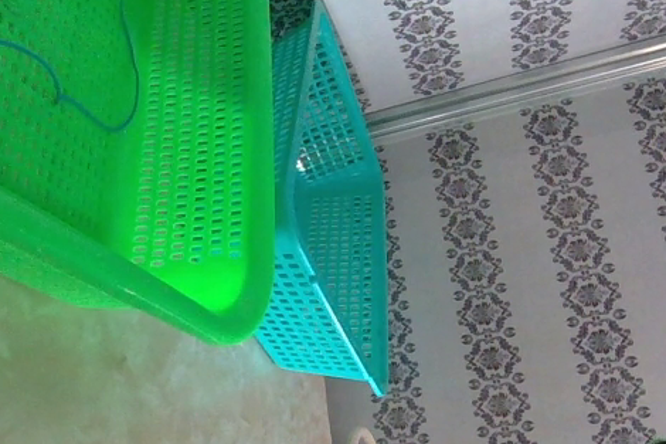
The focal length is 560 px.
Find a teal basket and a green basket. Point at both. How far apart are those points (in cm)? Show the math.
Teal basket: pixel (323, 326), depth: about 46.4 cm
Green basket: pixel (88, 31), depth: about 35.7 cm
Difference in the image plane: about 24.8 cm
Depth difference = 46.4 - 35.7 = 10.7 cm
Total distance = sqrt(difference in the image plane^2 + depth difference^2) = sqrt(24.8^2 + 10.7^2) = 27.0 cm
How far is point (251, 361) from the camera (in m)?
0.511
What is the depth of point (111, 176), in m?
0.353
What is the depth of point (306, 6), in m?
0.597
